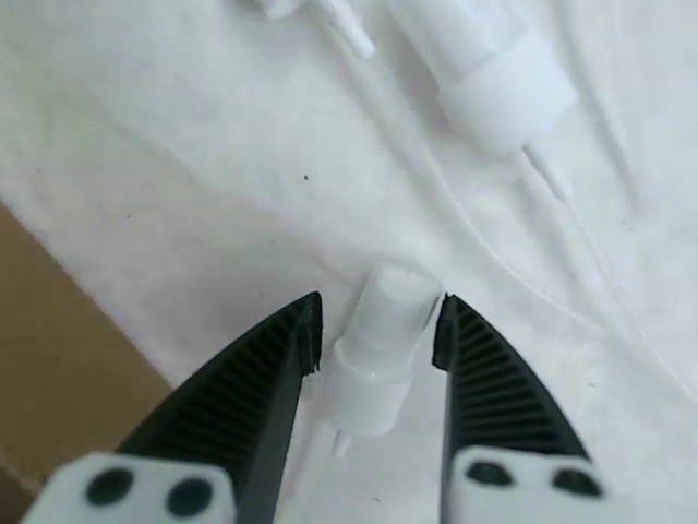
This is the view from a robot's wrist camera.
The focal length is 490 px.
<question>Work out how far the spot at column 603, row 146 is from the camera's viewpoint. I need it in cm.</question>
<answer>13.7 centimeters</answer>
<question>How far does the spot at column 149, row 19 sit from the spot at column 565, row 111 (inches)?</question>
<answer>4.6 inches</answer>
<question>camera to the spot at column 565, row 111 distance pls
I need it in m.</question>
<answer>0.134 meters</answer>
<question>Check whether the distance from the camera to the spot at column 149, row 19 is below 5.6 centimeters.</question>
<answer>No</answer>
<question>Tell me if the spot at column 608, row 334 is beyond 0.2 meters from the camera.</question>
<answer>No</answer>
